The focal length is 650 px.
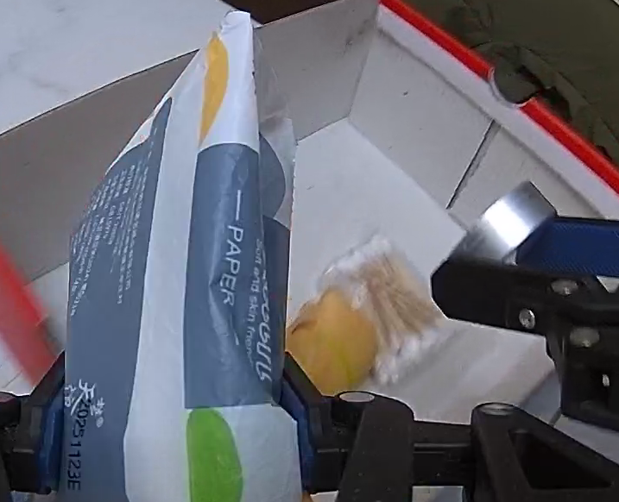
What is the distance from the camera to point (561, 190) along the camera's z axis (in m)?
0.343

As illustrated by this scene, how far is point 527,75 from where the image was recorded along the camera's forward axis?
2.095 feet

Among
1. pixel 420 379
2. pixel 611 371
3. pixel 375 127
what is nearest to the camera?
pixel 611 371

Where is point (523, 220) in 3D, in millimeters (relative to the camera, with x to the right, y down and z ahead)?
(65, -8, 189)

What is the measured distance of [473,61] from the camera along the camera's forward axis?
1.137 ft

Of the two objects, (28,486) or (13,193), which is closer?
(28,486)

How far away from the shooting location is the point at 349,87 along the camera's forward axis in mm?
420

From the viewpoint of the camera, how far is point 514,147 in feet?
1.160

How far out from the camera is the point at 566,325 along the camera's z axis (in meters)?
0.145

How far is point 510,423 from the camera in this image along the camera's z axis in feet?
0.325

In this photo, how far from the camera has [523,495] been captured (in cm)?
7.4

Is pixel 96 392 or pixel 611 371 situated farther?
pixel 611 371

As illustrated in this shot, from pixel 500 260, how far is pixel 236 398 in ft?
0.371

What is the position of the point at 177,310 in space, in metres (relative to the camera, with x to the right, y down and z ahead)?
(-0.020, 0.009, 0.097)

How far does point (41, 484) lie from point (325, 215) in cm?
30.7

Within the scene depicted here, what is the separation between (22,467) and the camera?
0.311 ft

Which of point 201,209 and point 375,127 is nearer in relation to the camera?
point 201,209

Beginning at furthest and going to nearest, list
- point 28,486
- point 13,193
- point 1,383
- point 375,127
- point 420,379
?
point 375,127 → point 420,379 → point 1,383 → point 13,193 → point 28,486

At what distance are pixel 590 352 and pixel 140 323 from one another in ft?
0.310

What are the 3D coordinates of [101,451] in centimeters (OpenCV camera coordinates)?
(-3.3, 3.3, 9.8)

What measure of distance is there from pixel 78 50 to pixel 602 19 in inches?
19.94

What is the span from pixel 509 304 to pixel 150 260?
0.101 meters

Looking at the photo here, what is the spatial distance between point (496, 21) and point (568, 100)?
11.6 centimetres
